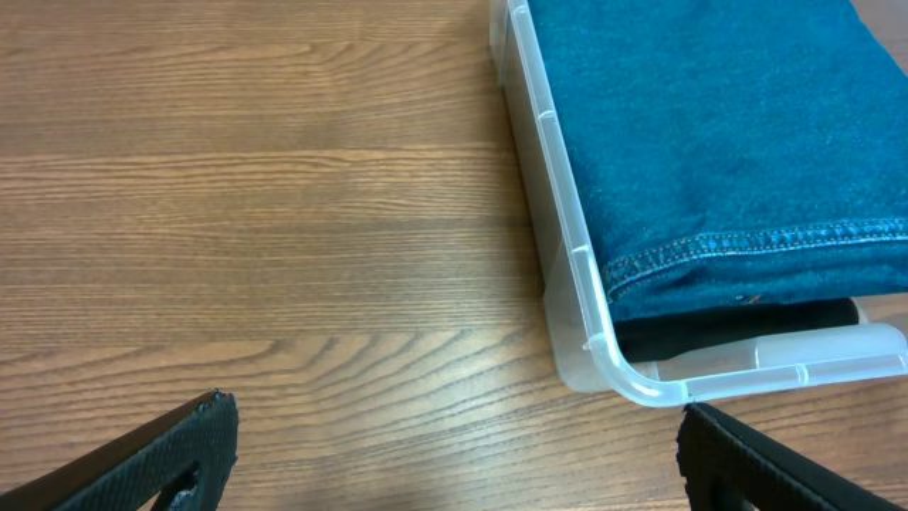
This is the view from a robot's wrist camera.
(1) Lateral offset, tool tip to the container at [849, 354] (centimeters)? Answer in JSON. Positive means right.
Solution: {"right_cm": 20}
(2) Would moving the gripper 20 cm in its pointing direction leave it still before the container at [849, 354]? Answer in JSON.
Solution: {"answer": false}
